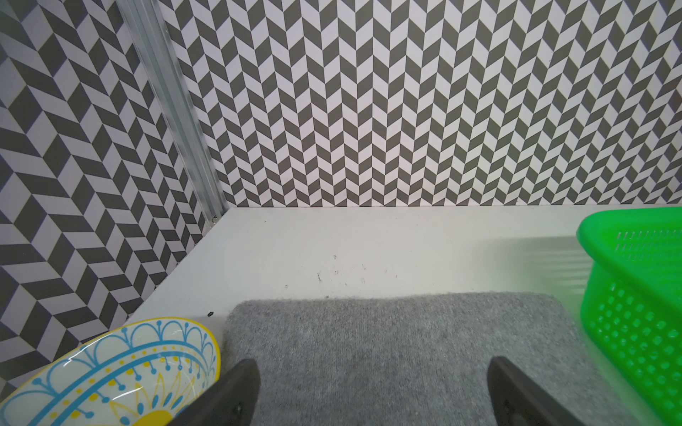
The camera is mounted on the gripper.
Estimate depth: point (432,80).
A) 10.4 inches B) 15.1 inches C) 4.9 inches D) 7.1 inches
B) 15.1 inches
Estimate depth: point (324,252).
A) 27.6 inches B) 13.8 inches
B) 13.8 inches
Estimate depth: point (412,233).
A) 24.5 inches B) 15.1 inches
B) 15.1 inches
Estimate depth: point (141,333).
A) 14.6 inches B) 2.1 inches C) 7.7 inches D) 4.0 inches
C) 7.7 inches
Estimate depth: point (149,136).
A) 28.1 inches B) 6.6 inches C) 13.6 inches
C) 13.6 inches
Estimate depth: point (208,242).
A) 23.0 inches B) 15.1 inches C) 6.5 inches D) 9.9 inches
B) 15.1 inches
